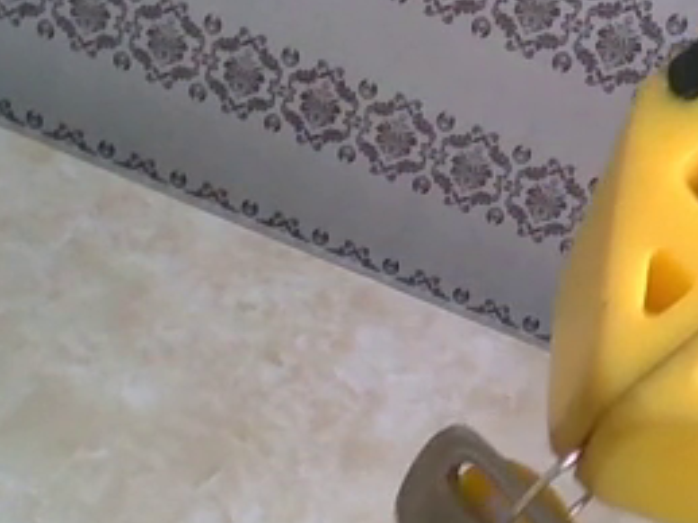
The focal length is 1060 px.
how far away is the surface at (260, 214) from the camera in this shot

85.5 cm

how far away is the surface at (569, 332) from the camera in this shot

11.1 cm

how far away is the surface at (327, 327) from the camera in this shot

71.2 cm

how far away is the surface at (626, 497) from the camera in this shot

10.4 cm

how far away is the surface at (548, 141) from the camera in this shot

74.7 cm

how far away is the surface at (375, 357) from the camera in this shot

70.1 cm

